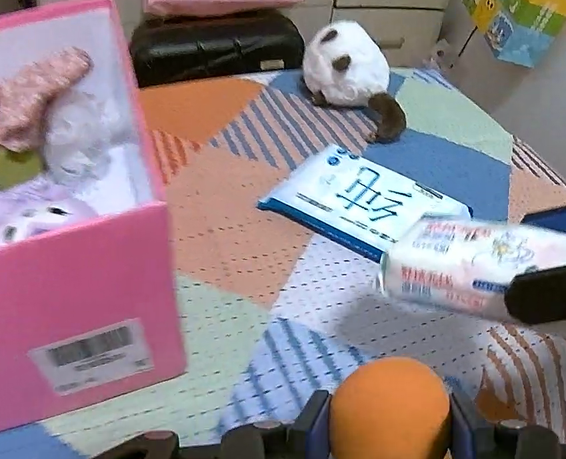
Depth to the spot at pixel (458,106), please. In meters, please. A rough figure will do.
0.48
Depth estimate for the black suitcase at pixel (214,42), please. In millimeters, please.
909
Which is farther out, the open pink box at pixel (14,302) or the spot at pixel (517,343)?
spot at pixel (517,343)
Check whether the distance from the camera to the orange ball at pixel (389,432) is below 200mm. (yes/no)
yes
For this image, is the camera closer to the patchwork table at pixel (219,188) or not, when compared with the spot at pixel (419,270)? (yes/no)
no
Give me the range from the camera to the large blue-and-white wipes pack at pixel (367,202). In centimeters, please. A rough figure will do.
33
